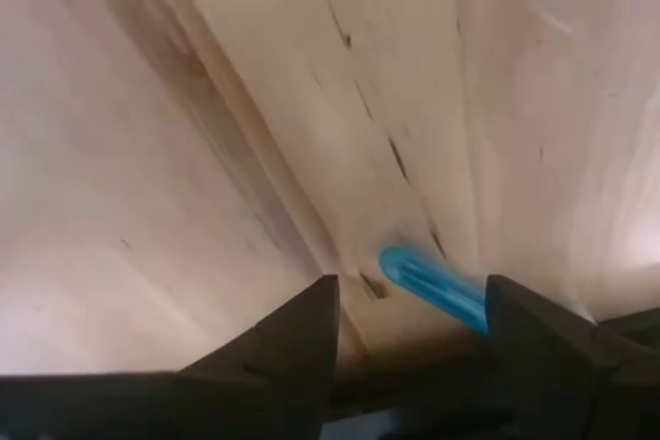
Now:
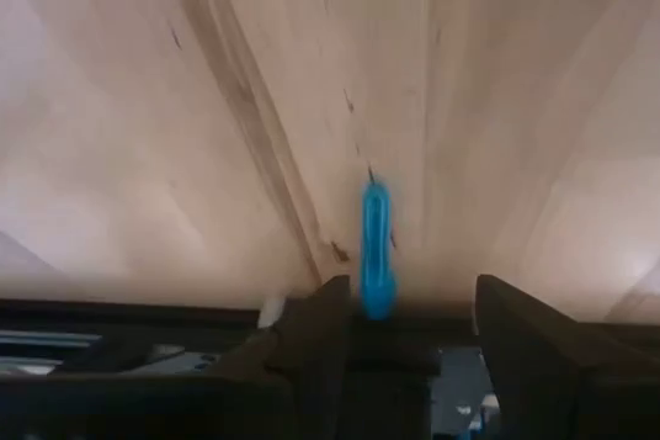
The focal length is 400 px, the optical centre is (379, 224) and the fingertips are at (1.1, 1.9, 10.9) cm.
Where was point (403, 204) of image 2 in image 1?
[447, 192]
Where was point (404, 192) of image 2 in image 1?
[446, 173]
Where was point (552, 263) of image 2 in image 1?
[650, 235]
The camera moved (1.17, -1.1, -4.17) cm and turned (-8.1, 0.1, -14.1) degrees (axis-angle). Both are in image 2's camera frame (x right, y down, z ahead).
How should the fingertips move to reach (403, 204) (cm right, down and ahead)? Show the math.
Same point in image 1: (447, 192)
Lens distortion: small
Without the rotation = (447, 192) rotated by (8.1, -0.1, 14.1) degrees = (460, 153)
Shift in x = 460 - 403 = 57 px
Pixels from centre = 460 - 379 = 81 px
Depth = (focal length * move right - pixels from centre * move ahead) / shift = (400 * 1.17 - 81 * (-4.17)) / 57 = (468 - (-337.77)) / 57 = 805.77 / 57 = 14.1 cm
Right of the camera = (x - centre x) * depth / focal length = (403 - 379) * 14.1 / 400 = 0.8 cm
Down from the camera = (y - centre y) * depth / focal length = (204 - 224) * 14.1 / 400 = -0.7 cm
Offset = (right, down, depth) - fingertips = (0.8, -0.7, 14.1) - (1.1, 1.9, 10.9) = (-0.3, -2.6, 3.2) cm
Between the fingers? no
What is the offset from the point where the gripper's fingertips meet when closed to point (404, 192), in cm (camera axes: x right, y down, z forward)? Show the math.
Same point in image 1: (446, 173)
Lens distortion: small
Without the rotation = (446, 173) rotated by (8.1, -0.1, 14.1) degrees = (465, 133)
Shift in x = 465 - 404 = 61 px
Pixels from centre = 465 - 379 = 86 px
Depth = (focal length * move right - pixels from centre * move ahead) / shift = (400 * 1.17 - 86 * (-4.17)) / 61 = (468 - (-358.62)) / 61 = 826.62 / 61 = 13.6 cm
Right of the camera = (x - centre x) * depth / focal length = (404 - 379) * 13.6 / 400 = 0.8 cm
Down from the camera = (y - centre y) * depth / focal length = (192 - 224) * 13.6 / 400 = -1.1 cm
Offset = (right, down, depth) - fingertips = (0.8, -1.1, 13.6) - (1.1, 1.9, 10.9) = (-0.3, -3.0, 2.7) cm
Between the fingers? no
